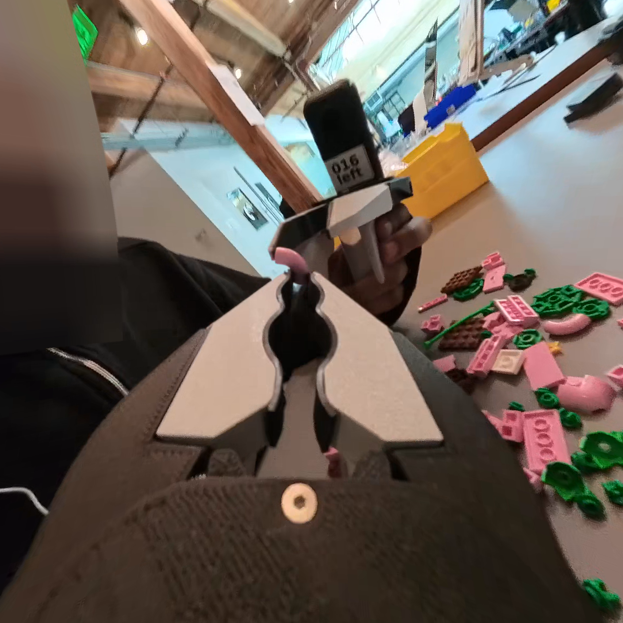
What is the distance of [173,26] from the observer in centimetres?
164.0

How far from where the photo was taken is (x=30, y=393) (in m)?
0.21

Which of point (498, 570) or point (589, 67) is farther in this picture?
point (589, 67)

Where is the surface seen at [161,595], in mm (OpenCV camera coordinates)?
(-21, 39, 41)

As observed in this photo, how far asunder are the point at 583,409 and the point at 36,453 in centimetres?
32.3

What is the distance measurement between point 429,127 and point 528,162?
1.73 metres

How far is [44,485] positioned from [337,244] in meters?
0.46

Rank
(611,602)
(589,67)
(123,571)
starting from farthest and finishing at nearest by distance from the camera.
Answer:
(589,67) → (611,602) → (123,571)

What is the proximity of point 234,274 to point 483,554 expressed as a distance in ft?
1.48

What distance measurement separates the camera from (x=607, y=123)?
1.161 ft

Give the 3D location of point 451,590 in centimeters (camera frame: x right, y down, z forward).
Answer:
(1.9, 3.9, 4.3)

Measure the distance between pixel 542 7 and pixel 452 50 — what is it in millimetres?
1771

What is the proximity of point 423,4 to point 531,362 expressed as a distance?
22.909 ft

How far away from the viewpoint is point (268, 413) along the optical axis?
0.07 metres

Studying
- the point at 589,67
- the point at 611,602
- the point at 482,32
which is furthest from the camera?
the point at 482,32

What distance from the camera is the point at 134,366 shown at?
0.902 feet

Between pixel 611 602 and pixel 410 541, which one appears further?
pixel 611 602

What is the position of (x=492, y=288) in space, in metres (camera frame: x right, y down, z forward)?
(0.156, -0.020, 0.262)

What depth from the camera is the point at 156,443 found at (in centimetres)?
6.3

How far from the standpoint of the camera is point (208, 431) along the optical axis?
2.57 inches

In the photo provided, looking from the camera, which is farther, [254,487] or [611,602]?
[611,602]

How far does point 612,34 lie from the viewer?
0.45m

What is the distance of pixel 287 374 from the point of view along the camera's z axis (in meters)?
0.44
